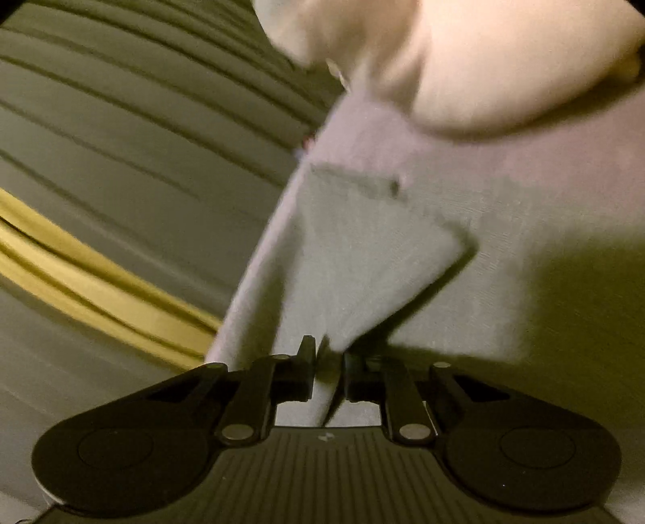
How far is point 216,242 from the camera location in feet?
3.555

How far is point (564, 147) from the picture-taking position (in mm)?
99

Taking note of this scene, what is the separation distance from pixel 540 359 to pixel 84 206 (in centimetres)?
124.0

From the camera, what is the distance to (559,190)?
9.9 cm

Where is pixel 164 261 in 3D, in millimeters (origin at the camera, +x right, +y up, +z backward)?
(-613, 58, -1000)

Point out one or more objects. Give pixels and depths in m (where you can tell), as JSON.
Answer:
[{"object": "large cream plush toy", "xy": [484, 61], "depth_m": 0.091}, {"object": "pants", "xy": [363, 262]}]

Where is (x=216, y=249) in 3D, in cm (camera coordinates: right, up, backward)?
(-42.7, 10.6, -108.8)

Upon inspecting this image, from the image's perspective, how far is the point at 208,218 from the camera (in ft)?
3.455

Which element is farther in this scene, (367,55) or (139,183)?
(139,183)

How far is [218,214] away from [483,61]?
110.0 cm

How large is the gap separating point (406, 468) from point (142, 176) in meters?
1.170

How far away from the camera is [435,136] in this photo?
0.182 metres

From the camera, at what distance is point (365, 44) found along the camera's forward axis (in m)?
0.109

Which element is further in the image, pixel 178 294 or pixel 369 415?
pixel 178 294

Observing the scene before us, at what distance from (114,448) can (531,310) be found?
0.137 m

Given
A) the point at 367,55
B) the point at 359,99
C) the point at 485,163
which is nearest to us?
the point at 367,55

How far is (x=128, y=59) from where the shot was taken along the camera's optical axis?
72.1cm

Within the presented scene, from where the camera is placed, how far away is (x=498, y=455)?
0.045 meters
